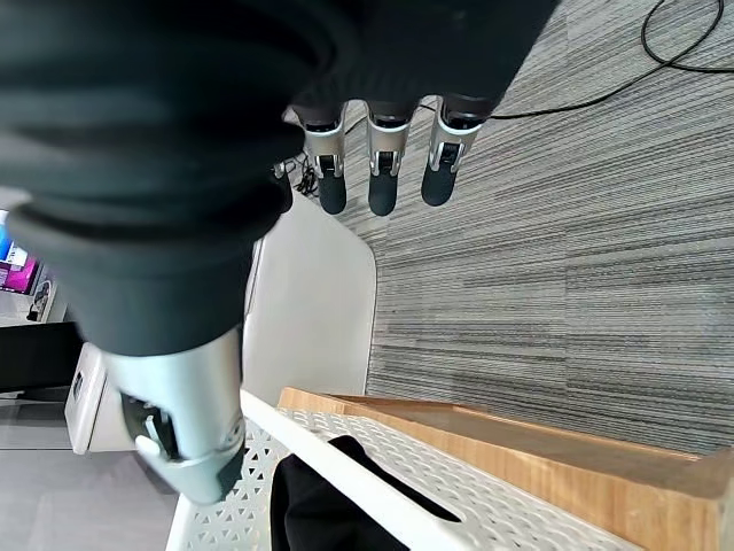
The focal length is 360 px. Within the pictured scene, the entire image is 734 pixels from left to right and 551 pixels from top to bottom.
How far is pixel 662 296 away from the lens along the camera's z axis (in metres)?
0.487

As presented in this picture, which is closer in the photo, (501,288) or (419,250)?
(501,288)

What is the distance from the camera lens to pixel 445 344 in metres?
0.735

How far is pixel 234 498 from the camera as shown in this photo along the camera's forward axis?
24.8 cm

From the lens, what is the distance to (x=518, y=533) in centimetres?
12.7

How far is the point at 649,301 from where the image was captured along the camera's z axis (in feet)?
1.632

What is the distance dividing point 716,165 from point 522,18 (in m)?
0.619

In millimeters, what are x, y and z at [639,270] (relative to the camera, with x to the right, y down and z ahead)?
(411, -31, 512)

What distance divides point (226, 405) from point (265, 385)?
631mm

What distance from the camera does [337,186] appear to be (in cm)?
17.1

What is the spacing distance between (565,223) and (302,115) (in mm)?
616

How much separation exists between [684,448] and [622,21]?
66.2 centimetres

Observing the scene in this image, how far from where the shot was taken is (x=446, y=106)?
118 mm

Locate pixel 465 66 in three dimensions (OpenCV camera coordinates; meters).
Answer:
(0.024, -0.046, 0.074)

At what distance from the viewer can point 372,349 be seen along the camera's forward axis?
0.893 metres

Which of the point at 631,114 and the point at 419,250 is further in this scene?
the point at 419,250

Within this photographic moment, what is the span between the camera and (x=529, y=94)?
70.1 centimetres

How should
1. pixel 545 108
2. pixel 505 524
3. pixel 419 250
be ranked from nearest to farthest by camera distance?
1. pixel 505 524
2. pixel 545 108
3. pixel 419 250

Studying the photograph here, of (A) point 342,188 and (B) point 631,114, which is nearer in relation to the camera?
(A) point 342,188

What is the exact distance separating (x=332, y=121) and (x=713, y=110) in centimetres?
64.0

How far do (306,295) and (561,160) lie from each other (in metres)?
0.529

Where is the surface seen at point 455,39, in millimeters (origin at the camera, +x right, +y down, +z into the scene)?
(19, -45, 65)

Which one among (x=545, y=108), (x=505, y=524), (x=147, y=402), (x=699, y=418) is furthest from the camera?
(x=545, y=108)
